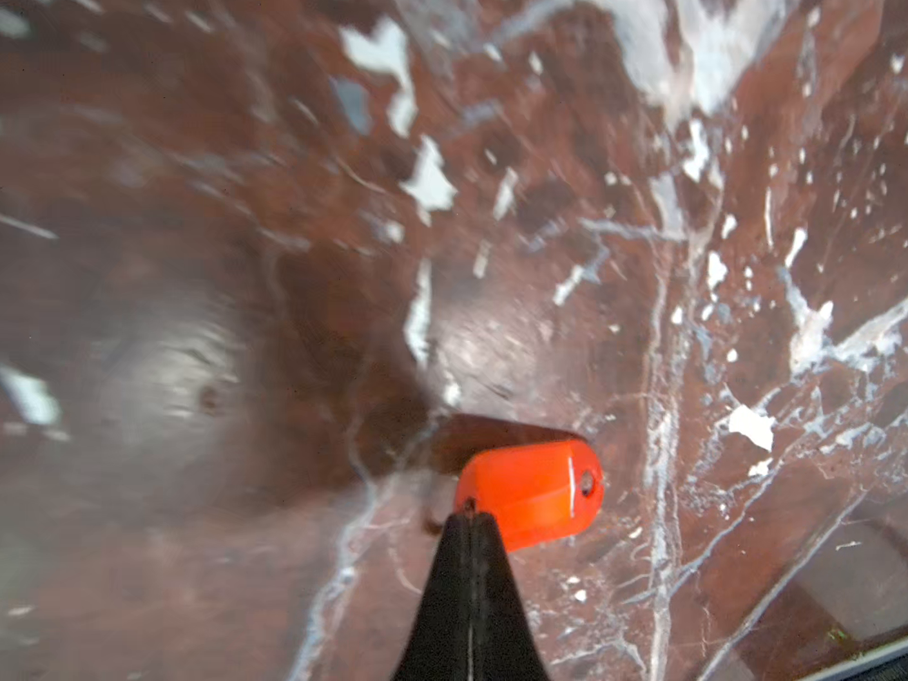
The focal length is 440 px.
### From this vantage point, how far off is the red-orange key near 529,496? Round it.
11 centimetres

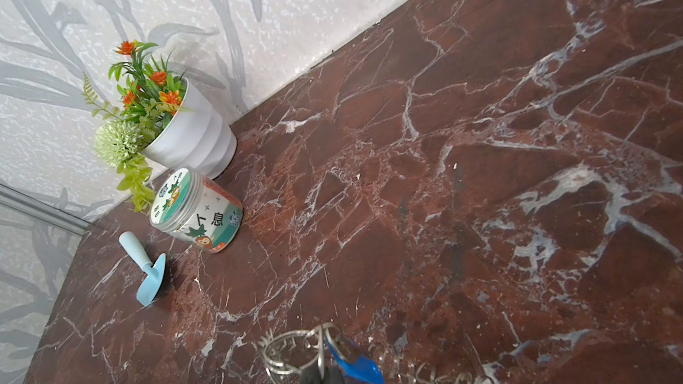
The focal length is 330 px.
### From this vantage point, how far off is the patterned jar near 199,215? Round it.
40 centimetres

